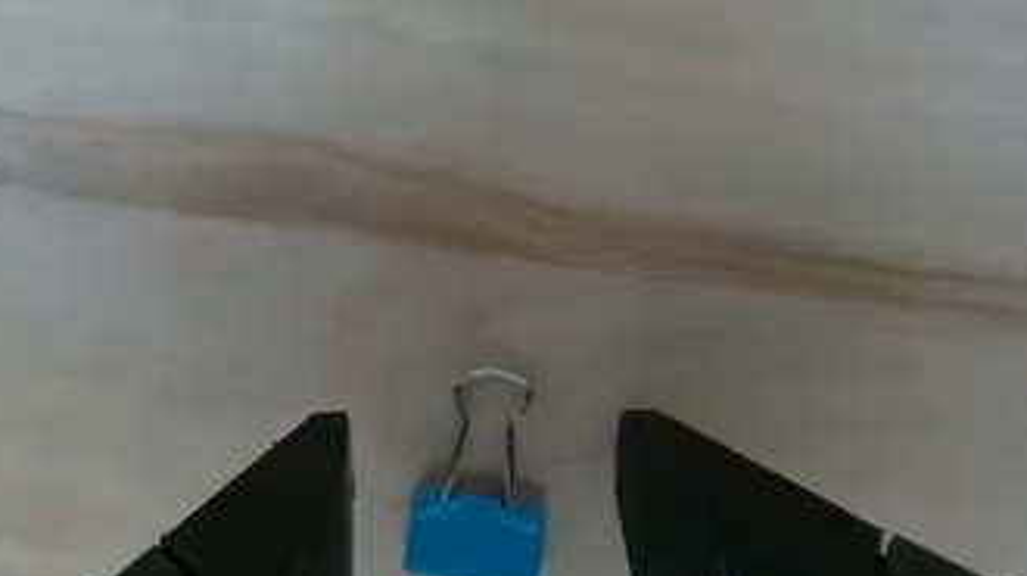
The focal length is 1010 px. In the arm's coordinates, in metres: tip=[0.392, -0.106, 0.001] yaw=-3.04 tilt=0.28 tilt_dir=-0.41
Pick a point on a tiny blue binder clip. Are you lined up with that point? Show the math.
Tiny blue binder clip: pixel (477, 537)
Spot straight below the gripper: (483, 432)
Offset right in the image ≈ 0.000 m
Offset up in the image ≈ -0.011 m
Image right, in the arm's axes = (cos(yaw), sin(yaw)) = (cos(-3.04), sin(-3.04)) = (-0.995, -0.101)
Image up, in the arm's axes = (-sin(yaw), cos(yaw)) = (0.101, -0.995)
Move = offset right * image right + offset up * image up = 0.000 * (-0.995, -0.101) + (-0.011) * (0.101, -0.995) = (-0.001, 0.011) m
Target = tip + move = (0.392, -0.106) + (-0.001, 0.011) = (0.391, -0.095) m
Distance to move = sqrt((-0.001)^2 + 0.011^2) = 0.011 m
Lined up (within 0.02 m)? 0.011 < 0.02, so yes
